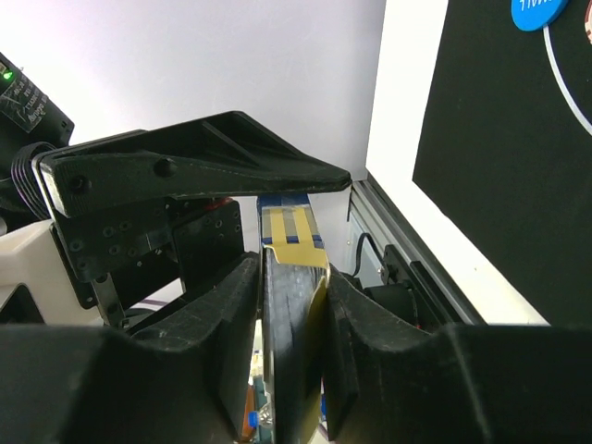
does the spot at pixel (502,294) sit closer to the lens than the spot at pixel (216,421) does No.
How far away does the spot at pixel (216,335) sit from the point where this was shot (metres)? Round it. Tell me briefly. 0.07 meters.
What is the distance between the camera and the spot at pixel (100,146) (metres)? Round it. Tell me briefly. Roughly 0.15 meters.
